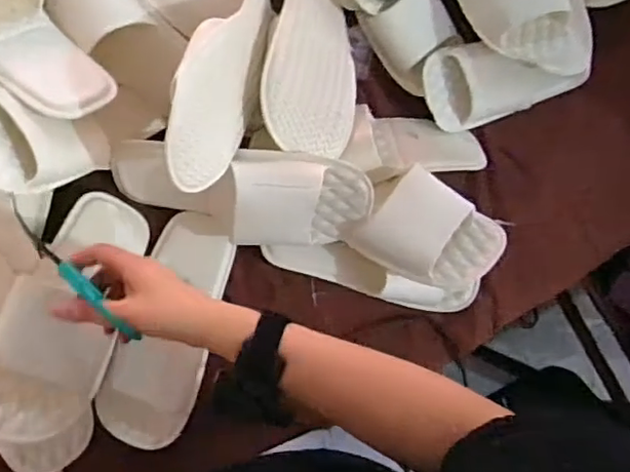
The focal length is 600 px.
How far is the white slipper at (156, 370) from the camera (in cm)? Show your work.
Edges: (212, 223), (127, 445)
Real span across the view ≈ 25.8 cm
Span in pixels = √((212 - 127)² + (445 - 223)²) = 238 px
Distance = focal length × real span / span in pixels = 600 × 25.8 / 238 = 65.0 cm
